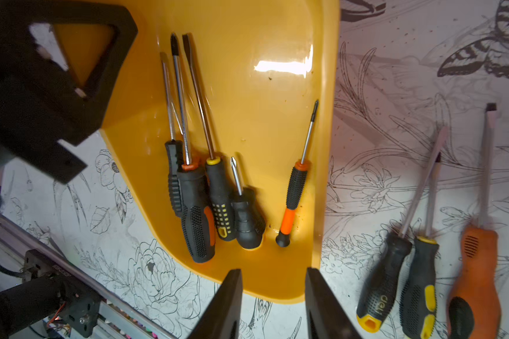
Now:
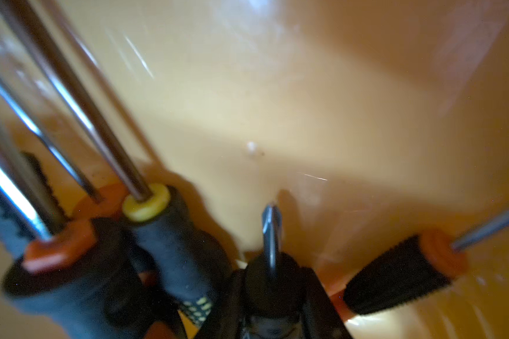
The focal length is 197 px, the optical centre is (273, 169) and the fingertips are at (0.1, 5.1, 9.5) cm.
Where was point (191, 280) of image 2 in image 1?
[221, 194]
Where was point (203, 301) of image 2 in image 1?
[224, 206]
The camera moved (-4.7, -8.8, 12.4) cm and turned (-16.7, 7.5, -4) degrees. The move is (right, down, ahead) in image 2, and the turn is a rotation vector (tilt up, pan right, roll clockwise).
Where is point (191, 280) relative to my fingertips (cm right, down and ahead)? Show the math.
Match in image 1: (221, 194)
Lens distortion: small
Corrected for the turn = (221, 194) rotated by (16.7, -7.5, 4) degrees = (192, 131)
Parallax in y = 131 - 280 = -149 px
Pixels from centre = 131 - 169 = -38 px
Depth = (focal length * move down - pixels from centre * move ahead) / parallax = (197 * (-8.8) - (-38) * 12.4) / (-149) = (-1733.6 - (-471.2)) / (-149) = -1262.4 / (-149) = 8.5 cm
Right of the camera ~ -3.5 cm
Down from the camera ~ 4.5 cm
Offset = (right, down, depth) - fingertips = (-3.5, 4.5, 8.5) - (0.1, 5.1, 9.5) = (-3.6, -0.6, -1.0) cm
Is that point where the fingertips would close? maybe
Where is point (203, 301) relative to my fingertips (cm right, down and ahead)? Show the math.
Match in image 1: (224, 206)
Lens distortion: small
Corrected for the turn = (224, 206) rotated by (16.7, -7.5, 4) degrees = (195, 144)
Parallax in y = 144 - 301 = -157 px
Pixels from centre = 144 - 169 = -25 px
Depth = (focal length * move down - pixels from centre * move ahead) / parallax = (197 * (-8.8) - (-25) * 12.4) / (-157) = (-1733.6 - (-310)) / (-157) = -1423.6 / (-157) = 9.1 cm
Right of the camera ~ -3.2 cm
Down from the camera ~ 5.7 cm
Offset = (right, down, depth) - fingertips = (-3.2, 5.7, 9.1) - (0.1, 5.1, 9.5) = (-3.3, 0.6, -0.4) cm
Is that point where the fingertips would close? maybe
